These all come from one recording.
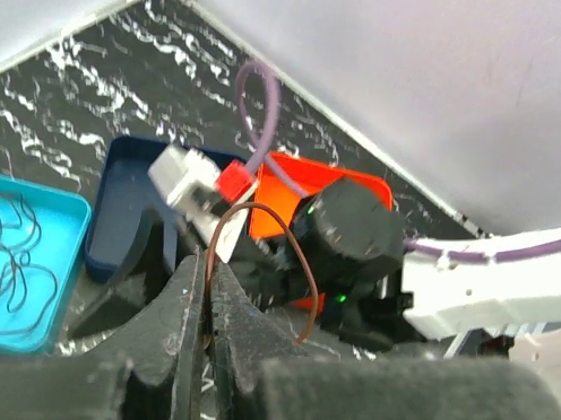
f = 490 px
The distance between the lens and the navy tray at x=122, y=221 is 0.61 metres.
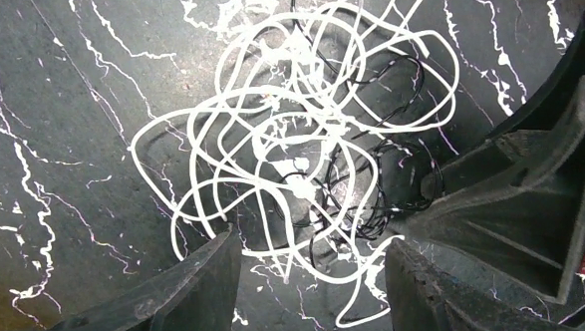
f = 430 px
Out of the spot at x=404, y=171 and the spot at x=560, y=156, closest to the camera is the spot at x=560, y=156.
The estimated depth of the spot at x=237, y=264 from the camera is 0.15 metres.
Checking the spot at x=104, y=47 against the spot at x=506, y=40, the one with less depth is the spot at x=104, y=47.
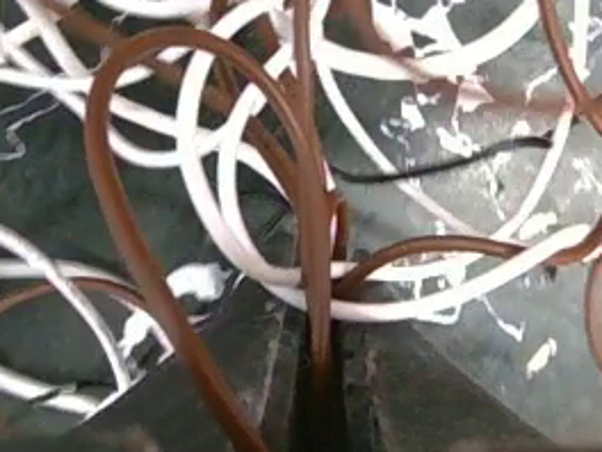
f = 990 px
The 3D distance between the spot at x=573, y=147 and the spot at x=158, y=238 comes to 0.07 metres.
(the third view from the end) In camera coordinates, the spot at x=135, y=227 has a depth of 0.61 metres.
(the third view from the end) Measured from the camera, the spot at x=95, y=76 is 0.71 metres away.
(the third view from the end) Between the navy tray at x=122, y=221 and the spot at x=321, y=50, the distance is 0.42 metres.
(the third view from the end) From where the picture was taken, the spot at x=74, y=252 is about 0.52 metres away.
